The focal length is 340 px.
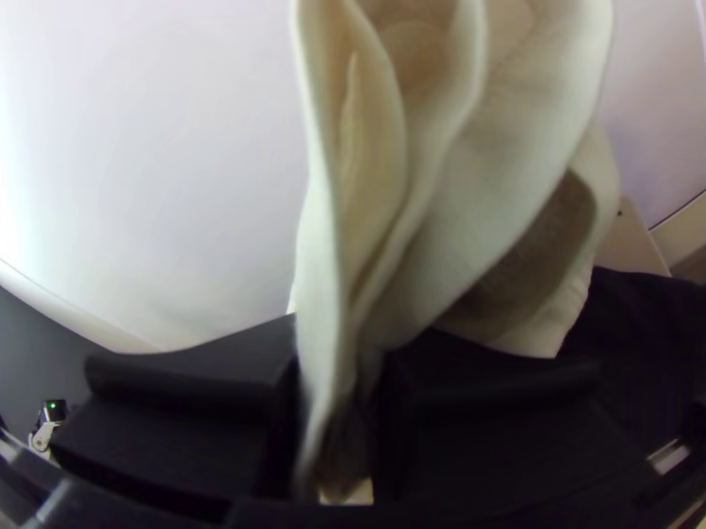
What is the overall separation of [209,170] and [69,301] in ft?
3.55

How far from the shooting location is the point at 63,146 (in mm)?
409

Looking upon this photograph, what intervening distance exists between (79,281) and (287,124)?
3.056 ft

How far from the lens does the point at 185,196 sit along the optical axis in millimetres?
512

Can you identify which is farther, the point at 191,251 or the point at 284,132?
the point at 191,251

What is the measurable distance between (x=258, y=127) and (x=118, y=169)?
0.937 feet

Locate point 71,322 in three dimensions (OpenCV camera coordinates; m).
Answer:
(-1.374, 0.341, 1.212)

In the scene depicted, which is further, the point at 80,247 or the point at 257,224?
the point at 80,247

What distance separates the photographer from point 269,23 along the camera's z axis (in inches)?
11.41

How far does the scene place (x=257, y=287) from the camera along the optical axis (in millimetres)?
731

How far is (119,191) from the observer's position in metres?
0.50

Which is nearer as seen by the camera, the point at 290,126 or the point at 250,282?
the point at 290,126

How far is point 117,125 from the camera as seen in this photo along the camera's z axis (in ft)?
1.27

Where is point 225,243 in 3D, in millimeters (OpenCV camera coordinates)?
(-243, -36, 609)

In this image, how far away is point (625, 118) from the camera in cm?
33.9

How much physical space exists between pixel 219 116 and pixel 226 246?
28.5cm

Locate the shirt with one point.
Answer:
(462, 196)

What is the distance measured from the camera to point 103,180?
481 mm
